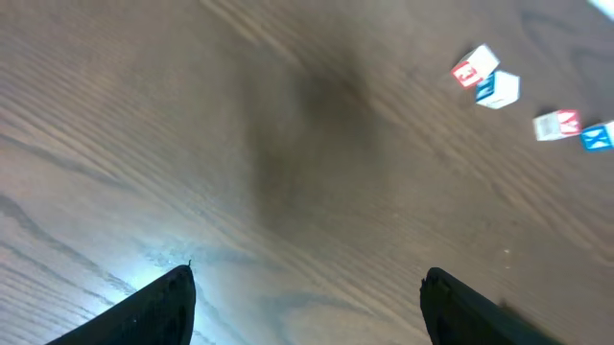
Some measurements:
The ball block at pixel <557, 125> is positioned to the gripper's right.
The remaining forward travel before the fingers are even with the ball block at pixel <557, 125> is 10.9 inches.
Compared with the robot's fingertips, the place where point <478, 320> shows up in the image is lower.
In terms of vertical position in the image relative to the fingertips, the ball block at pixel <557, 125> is further up.
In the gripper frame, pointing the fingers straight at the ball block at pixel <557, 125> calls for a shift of 11.4 inches right and 1.4 inches down.
